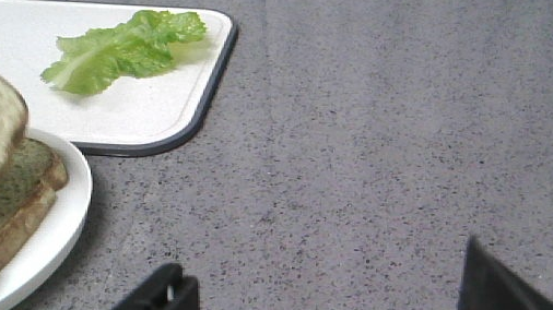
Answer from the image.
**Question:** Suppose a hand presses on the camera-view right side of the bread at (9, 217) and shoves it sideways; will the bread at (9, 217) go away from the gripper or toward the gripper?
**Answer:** away from the gripper

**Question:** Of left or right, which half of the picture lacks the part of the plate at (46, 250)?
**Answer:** right

